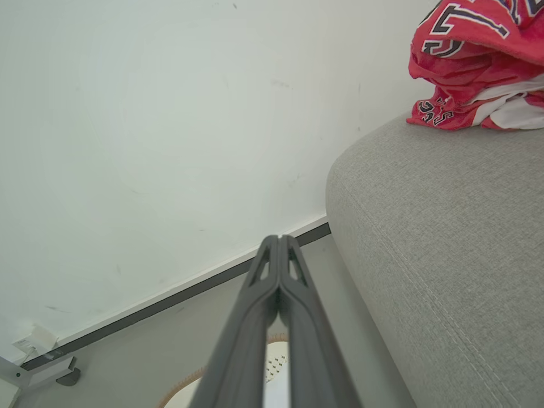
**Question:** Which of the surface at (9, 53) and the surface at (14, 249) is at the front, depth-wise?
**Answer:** surface at (9, 53)

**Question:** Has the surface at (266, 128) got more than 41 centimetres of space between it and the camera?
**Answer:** Yes.

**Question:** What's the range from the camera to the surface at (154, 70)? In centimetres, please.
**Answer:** 58.7

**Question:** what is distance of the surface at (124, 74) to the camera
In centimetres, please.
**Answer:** 58.4

